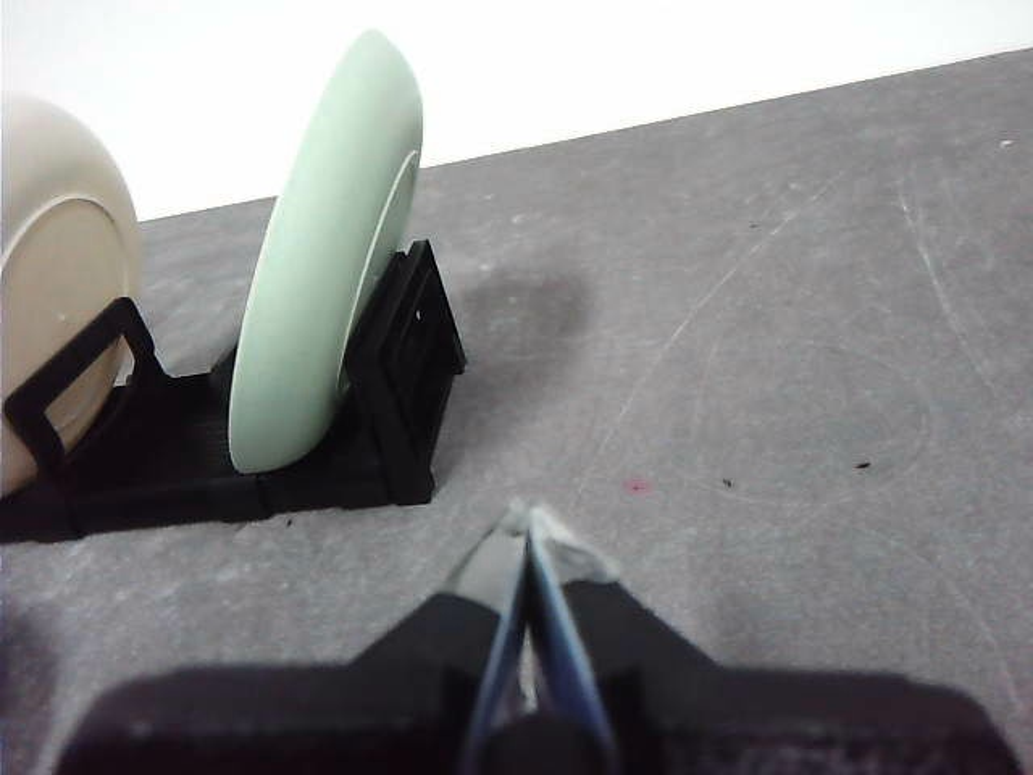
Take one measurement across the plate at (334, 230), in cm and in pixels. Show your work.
True size ~ 17.7 cm
Edges: (247, 472), (400, 53)
Apparent size = sqrt((400 - 247)**2 + (472 - 53)**2) = 446 px
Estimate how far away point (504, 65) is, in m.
0.707
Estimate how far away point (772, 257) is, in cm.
44.4
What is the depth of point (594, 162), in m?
0.662
